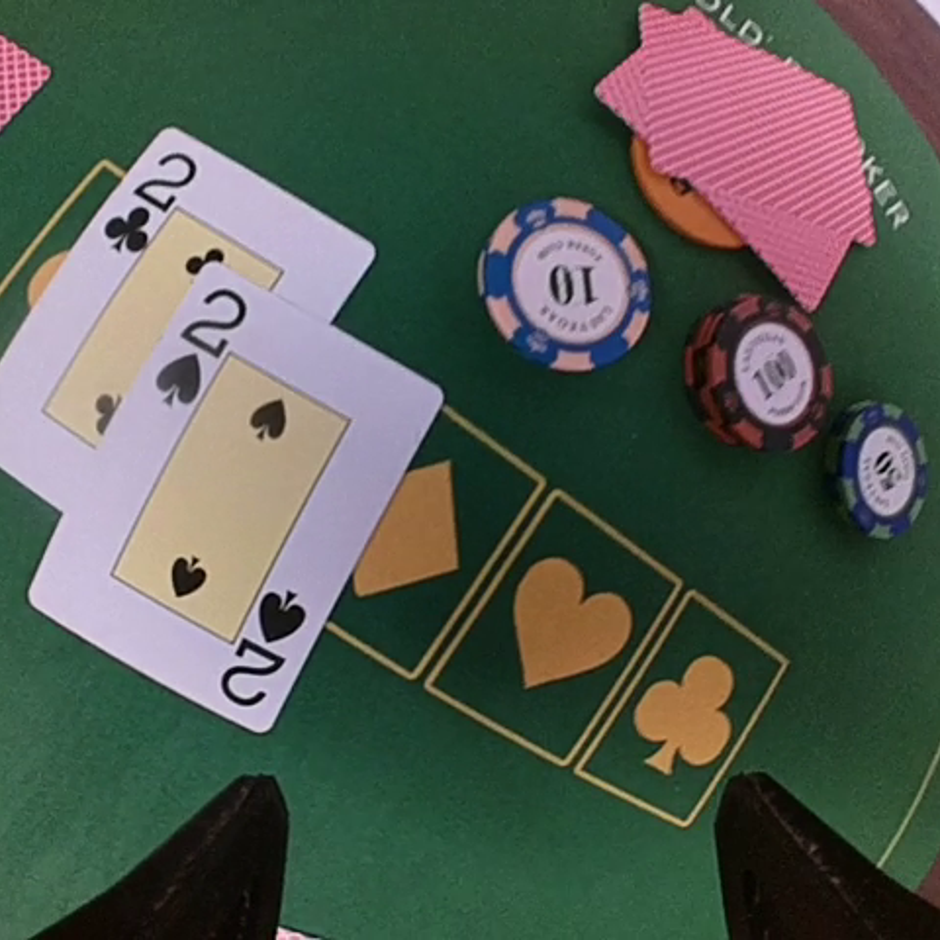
Operator: Would nudging the camera leftward bring the card at <267, 435> closer to the middle of the view?
[a] no
[b] yes
Robot: b
Operator: Should someone behind the camera, looking the same way, grab the orange disc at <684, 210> with their left or right hand if they want to reach across their body?
[a] right
[b] left
Robot: b
Operator: Suppose the orange disc stays put and the gripper edges right from the camera's view. Does the gap between them shrink?
[a] no
[b] yes
Robot: b
Operator: Treating the image as a 2D array with row 0 at the bottom, is the orange disc in a lower-numbered row than the card at <267, 435>?
[a] no
[b] yes
Robot: a
Operator: Suppose the card at <267, 435> gets flicked horizontally so it leaves the picture as soon as possible. Does it go right or left?
[a] left
[b] right
Robot: a
Operator: Which has less clearance from the photo's bottom edge, the card at <267, 435> or the orange disc?
[a] the card
[b] the orange disc
Robot: a
